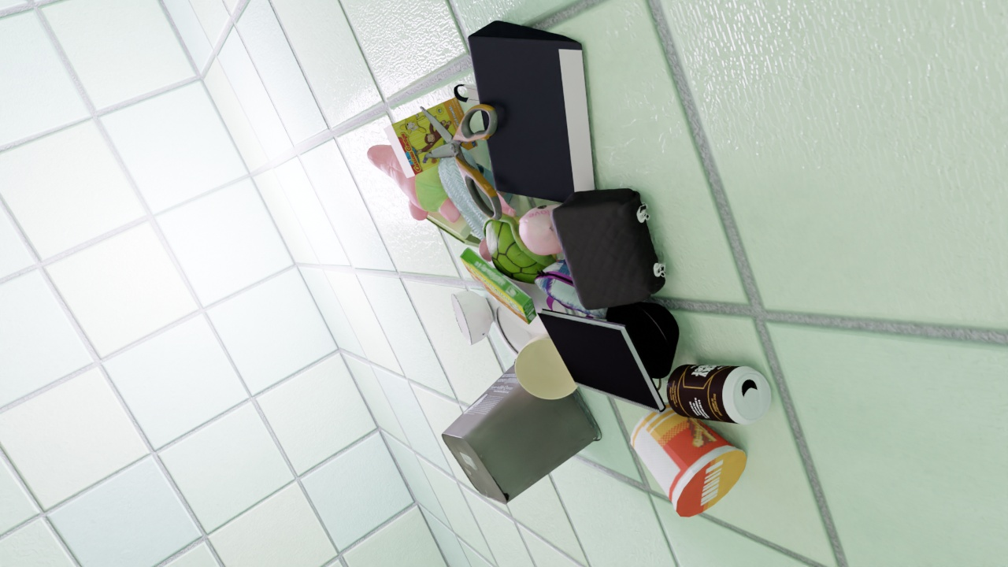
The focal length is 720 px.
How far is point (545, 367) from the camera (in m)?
1.242
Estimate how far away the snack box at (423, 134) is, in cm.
119.8
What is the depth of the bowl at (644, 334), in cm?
100.1
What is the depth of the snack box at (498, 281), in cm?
119.4
